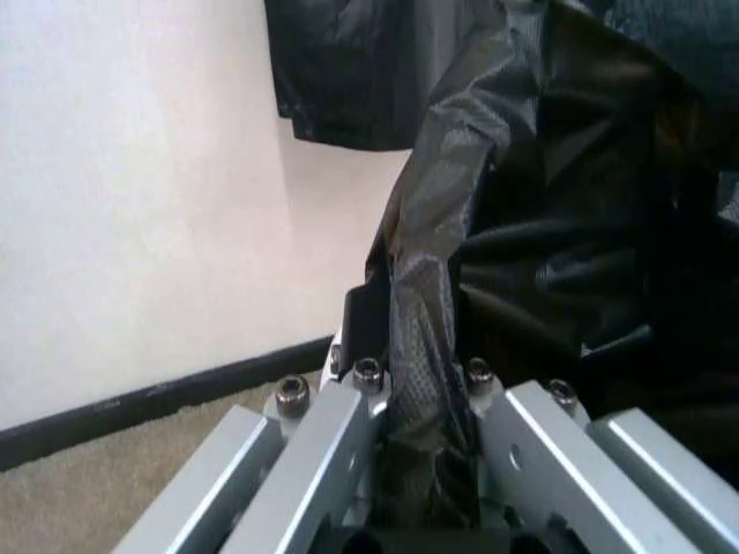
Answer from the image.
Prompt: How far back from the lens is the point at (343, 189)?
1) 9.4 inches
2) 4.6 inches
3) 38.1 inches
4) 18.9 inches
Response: 4

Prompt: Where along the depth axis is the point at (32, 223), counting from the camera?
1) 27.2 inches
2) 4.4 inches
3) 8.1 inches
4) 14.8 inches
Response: 4

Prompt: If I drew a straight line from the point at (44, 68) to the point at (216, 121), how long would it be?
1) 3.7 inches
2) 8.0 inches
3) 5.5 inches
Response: 3

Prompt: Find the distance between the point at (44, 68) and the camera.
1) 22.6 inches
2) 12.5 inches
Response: 2

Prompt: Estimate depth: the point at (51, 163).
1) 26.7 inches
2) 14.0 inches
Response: 2

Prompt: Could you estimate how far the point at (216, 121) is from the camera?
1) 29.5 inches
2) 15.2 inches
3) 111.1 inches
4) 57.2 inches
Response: 2

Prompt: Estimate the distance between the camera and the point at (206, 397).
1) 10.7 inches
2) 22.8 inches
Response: 2

